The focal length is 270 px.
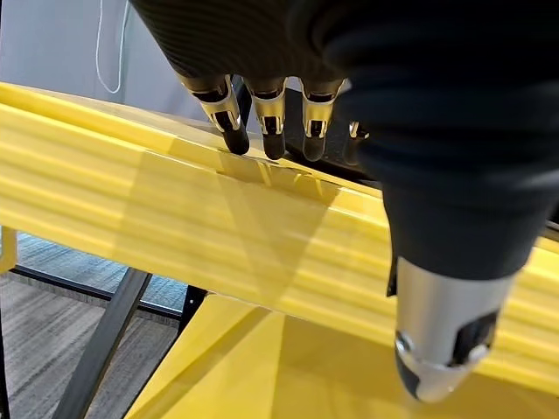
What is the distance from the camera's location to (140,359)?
0.836 meters

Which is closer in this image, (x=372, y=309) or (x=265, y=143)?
(x=372, y=309)

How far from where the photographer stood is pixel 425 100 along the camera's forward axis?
4.6cm

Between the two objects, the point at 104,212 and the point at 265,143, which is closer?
the point at 104,212

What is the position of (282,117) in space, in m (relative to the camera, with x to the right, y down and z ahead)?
(0.002, -0.056, 0.170)

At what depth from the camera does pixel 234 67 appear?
0.086 metres

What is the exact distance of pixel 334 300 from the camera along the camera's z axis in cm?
10.6

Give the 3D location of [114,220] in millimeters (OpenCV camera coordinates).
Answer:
(-64, 5, 108)

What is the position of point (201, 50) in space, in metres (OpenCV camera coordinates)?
(-0.022, -0.045, 0.081)

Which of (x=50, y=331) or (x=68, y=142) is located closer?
(x=68, y=142)

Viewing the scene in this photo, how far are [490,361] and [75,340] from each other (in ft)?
3.449

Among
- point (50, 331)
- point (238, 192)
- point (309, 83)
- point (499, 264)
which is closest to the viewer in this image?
point (499, 264)

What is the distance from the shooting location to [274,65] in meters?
0.080

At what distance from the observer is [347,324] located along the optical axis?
4.20 inches

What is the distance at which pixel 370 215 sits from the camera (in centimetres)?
10.0

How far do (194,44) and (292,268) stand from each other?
0.078 m

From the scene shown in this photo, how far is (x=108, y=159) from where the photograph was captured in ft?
0.338

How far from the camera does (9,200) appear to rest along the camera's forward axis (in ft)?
0.365

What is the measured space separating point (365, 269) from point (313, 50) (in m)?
0.074

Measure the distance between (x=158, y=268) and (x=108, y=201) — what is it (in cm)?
3.2

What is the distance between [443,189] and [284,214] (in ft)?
0.197

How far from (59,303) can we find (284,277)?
1127 millimetres

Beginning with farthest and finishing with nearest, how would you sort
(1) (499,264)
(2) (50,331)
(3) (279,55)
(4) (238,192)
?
(2) (50,331)
(4) (238,192)
(3) (279,55)
(1) (499,264)
